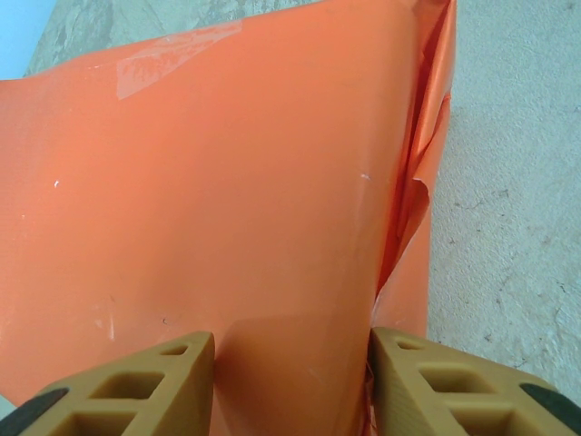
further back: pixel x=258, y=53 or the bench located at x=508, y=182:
bench located at x=508, y=182
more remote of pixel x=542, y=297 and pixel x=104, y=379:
pixel x=542, y=297
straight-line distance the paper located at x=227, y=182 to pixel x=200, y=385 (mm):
52
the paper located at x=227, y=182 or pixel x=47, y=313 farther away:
pixel x=47, y=313
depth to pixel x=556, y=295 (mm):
118
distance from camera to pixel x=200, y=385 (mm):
76
